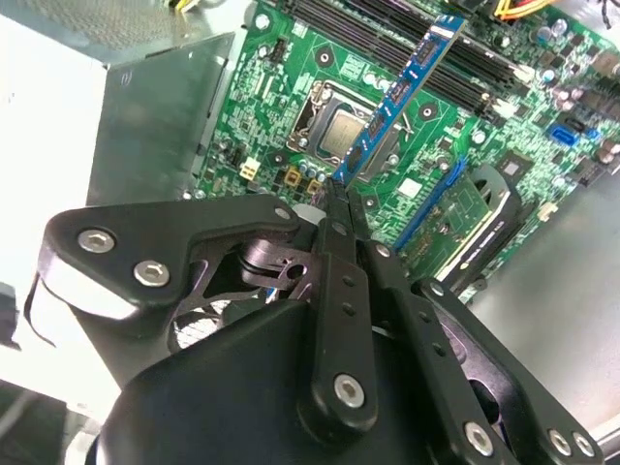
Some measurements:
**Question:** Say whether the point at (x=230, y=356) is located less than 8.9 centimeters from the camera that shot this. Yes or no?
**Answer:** yes

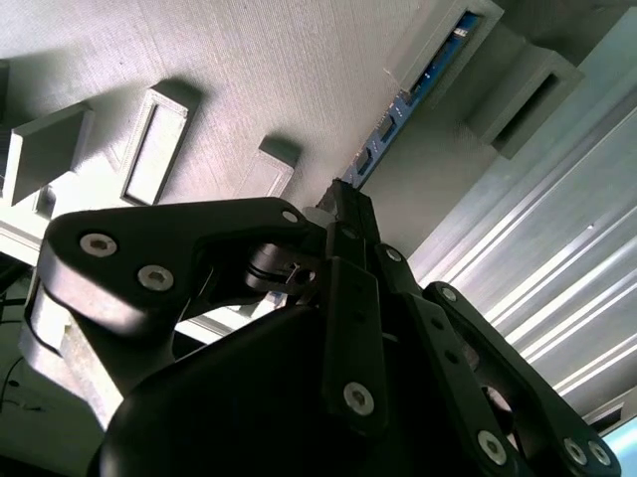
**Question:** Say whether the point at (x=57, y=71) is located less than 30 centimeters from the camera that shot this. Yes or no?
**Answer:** yes

